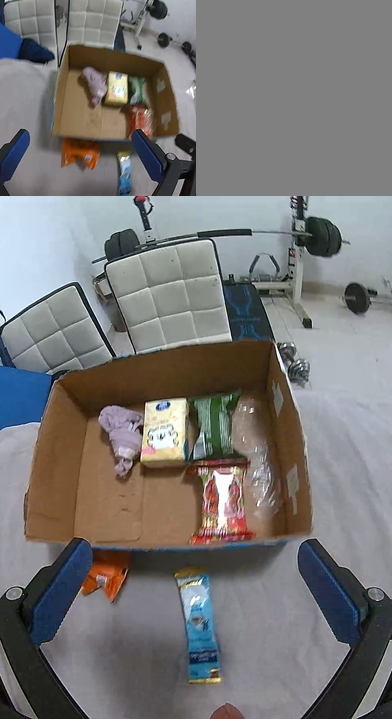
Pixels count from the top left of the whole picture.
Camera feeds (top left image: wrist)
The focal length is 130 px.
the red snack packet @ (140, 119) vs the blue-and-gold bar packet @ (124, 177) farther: the red snack packet
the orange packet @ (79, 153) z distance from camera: 28.3 centimeters
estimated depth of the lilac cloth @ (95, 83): 36.7 centimeters
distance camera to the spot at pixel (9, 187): 21.1 centimeters
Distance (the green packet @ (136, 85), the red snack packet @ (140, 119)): 11.0 centimeters
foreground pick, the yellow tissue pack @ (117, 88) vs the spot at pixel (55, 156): the spot at pixel (55, 156)
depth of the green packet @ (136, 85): 39.0 centimeters
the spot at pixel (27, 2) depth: 52.1 centimeters
